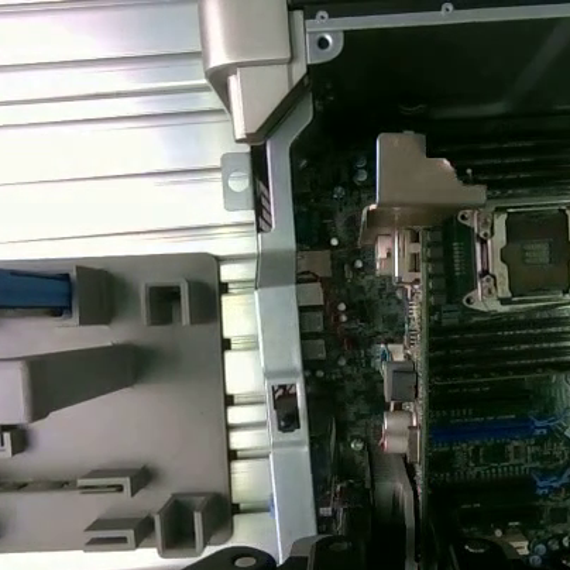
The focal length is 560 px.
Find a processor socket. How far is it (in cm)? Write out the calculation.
Location: (538, 243)
Endpoints: (532, 198), (539, 308)
Span in pixels = sqrt((539 - 532)^2 + (308 - 198)^2) = 110 px
Real span: about 7.3 cm
Distance from the camera = focal length * real span / span in pixels = 560 * 7.3 / 110 = 37.2 cm
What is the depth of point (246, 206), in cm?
23.7
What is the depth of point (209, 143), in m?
0.383
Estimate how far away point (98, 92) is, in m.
0.380
